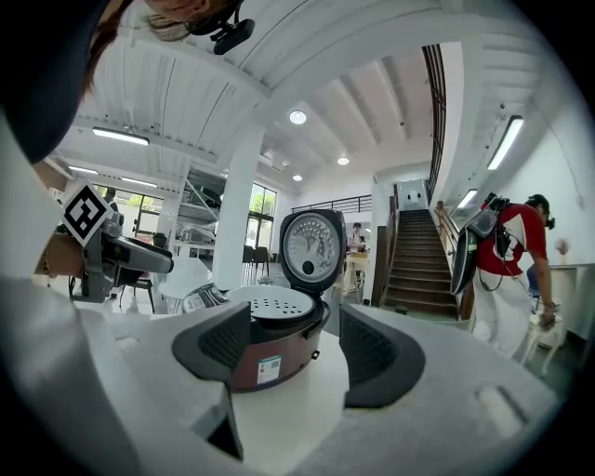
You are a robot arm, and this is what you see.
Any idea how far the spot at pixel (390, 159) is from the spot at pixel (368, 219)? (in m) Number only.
2.763
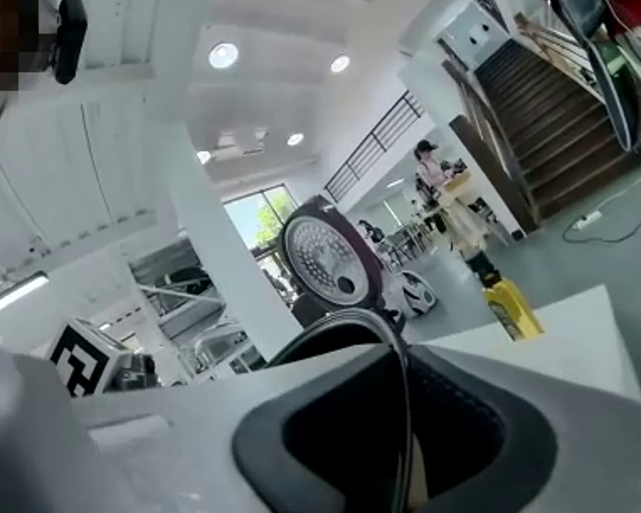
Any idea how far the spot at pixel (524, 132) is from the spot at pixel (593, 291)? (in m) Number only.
3.074
